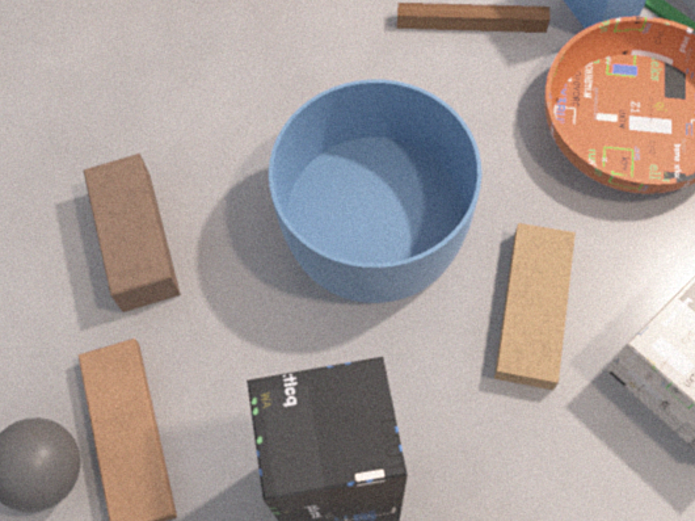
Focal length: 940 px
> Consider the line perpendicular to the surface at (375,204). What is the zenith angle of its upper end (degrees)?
0°
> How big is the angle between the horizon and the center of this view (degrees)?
68°
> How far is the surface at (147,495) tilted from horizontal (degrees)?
0°
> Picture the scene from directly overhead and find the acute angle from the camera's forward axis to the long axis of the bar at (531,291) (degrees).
15°
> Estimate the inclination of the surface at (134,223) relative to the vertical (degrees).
90°
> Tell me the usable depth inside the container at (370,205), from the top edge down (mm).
46 mm
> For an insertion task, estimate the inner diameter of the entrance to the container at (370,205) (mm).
90 mm
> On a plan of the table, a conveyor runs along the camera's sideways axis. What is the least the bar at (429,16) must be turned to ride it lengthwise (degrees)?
4°
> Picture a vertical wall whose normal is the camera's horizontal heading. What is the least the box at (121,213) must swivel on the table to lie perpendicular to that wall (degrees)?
14°
